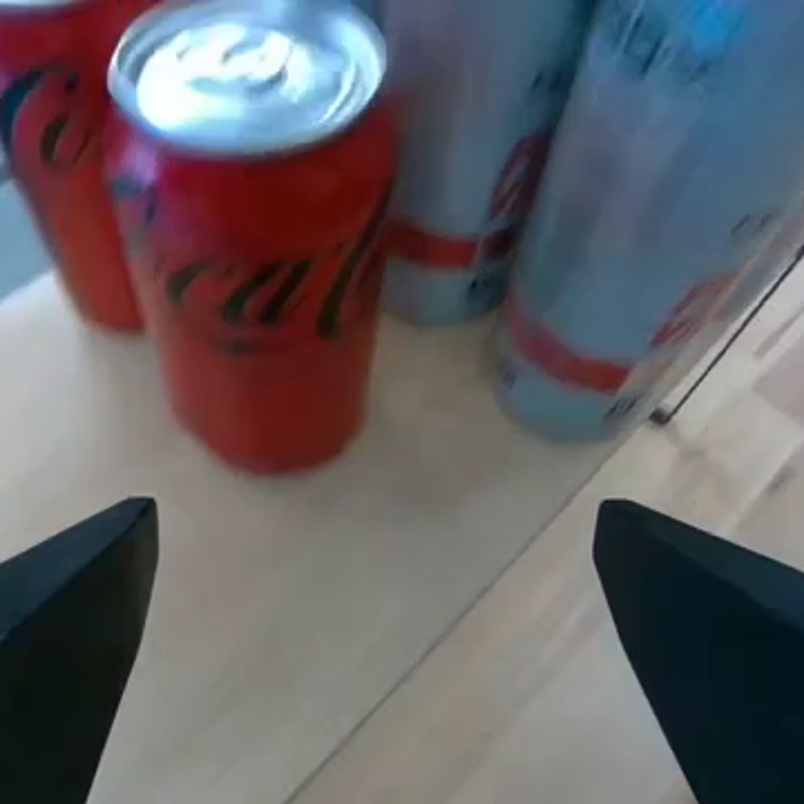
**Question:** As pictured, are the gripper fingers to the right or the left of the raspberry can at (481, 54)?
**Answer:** Left.

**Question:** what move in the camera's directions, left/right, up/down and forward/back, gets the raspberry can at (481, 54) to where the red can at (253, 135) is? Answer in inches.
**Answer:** Left by 2.0 inches; down by 1.4 inches; back by 1.6 inches.

